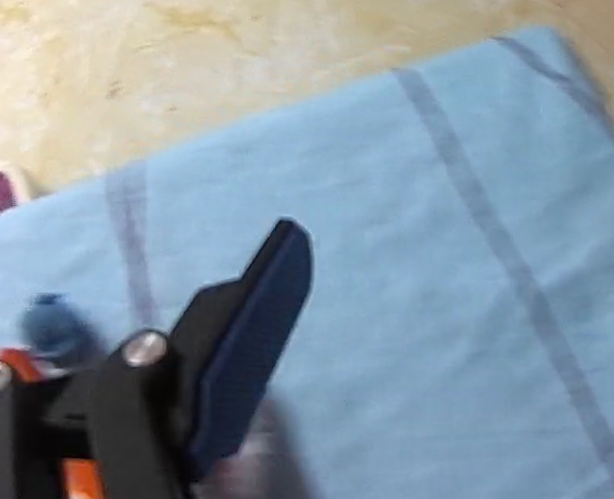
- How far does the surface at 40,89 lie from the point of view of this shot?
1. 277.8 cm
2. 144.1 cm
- 2.
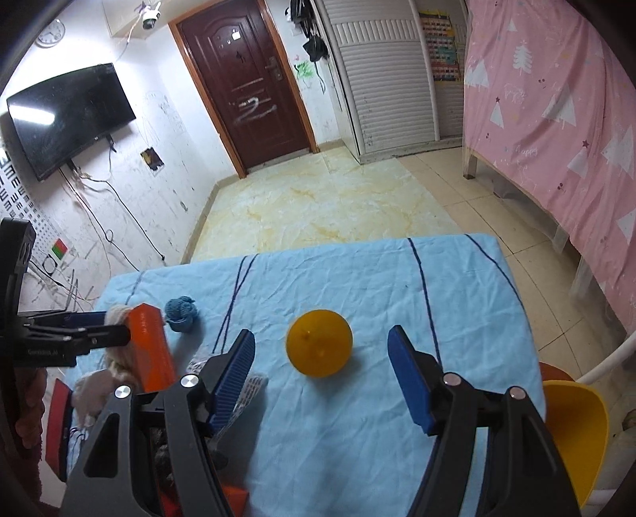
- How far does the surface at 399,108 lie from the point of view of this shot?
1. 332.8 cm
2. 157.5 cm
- 2.
